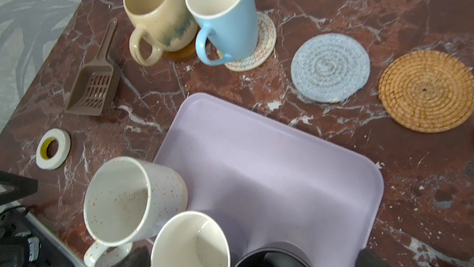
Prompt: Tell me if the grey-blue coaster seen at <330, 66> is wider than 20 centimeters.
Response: No.

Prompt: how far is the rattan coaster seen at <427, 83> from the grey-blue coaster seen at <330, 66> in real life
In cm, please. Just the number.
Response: 12.2

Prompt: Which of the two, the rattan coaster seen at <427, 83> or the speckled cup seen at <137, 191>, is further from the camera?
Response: speckled cup

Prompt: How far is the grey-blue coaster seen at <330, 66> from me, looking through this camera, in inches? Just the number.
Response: 12.0

